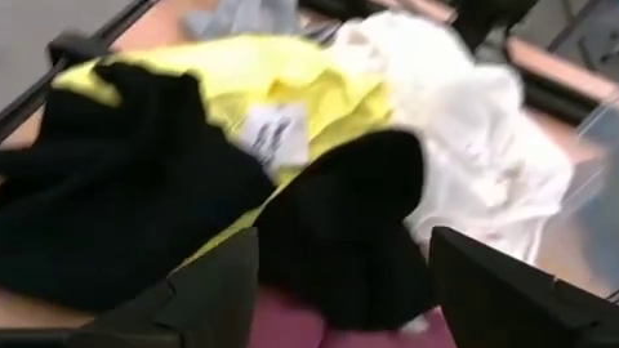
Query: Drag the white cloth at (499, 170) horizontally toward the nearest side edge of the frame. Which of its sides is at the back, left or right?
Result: left
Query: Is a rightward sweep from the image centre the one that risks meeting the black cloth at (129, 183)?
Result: no
